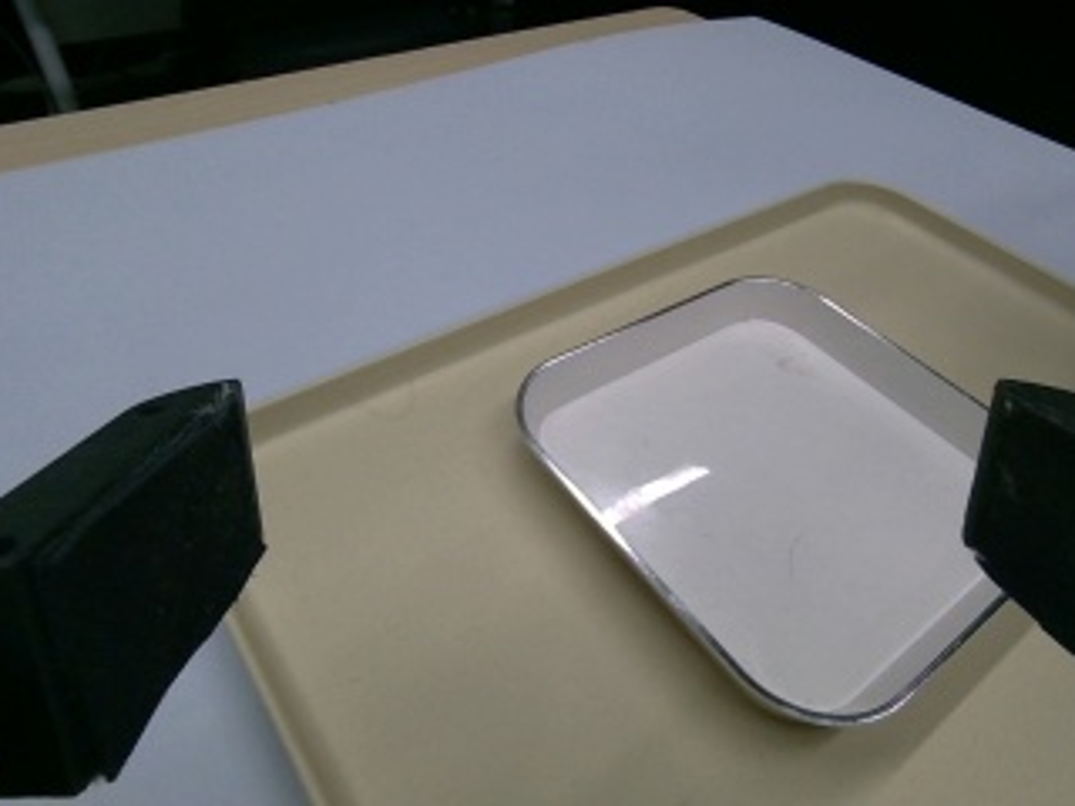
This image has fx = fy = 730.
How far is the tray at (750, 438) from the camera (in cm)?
26.0
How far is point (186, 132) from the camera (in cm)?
41.2
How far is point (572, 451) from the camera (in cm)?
26.0
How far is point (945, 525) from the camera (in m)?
0.253
